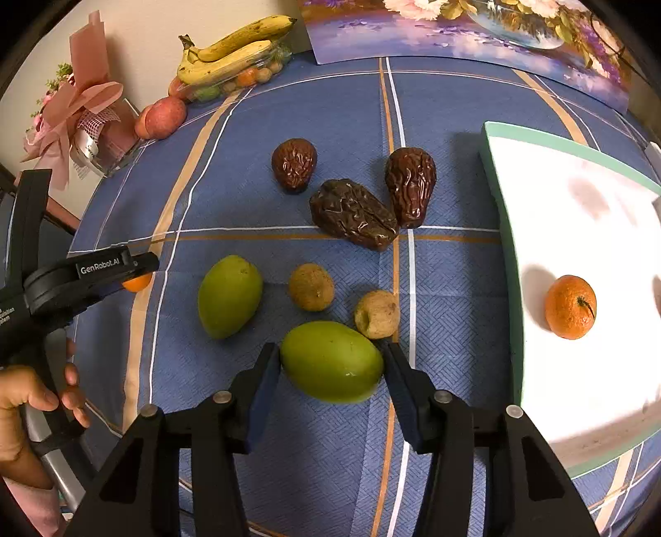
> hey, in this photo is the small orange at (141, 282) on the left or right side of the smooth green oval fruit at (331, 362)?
Left
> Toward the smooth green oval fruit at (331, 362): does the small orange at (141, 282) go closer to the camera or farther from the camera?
Closer
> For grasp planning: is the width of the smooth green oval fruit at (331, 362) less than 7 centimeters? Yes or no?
Yes
